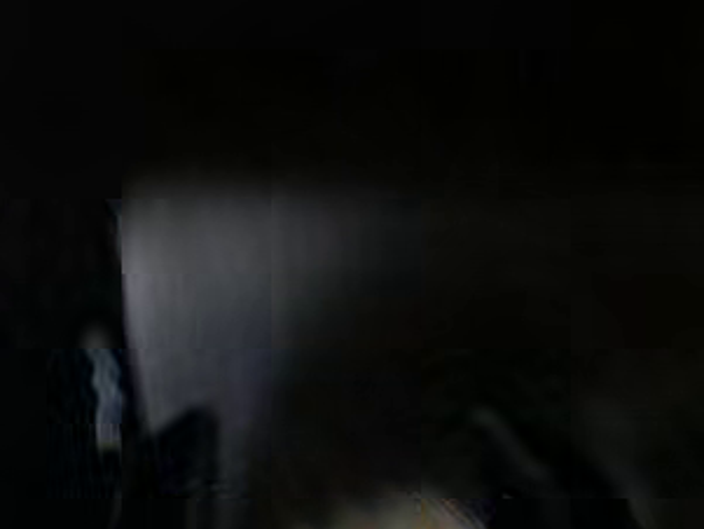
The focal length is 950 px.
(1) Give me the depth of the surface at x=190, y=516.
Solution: around 0.080 metres
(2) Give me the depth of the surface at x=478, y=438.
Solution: around 0.098 metres
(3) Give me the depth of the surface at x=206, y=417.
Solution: around 0.105 metres
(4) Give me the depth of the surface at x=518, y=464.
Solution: around 0.088 metres
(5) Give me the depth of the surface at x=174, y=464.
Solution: around 0.087 metres
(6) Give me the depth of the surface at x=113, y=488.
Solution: around 0.078 metres
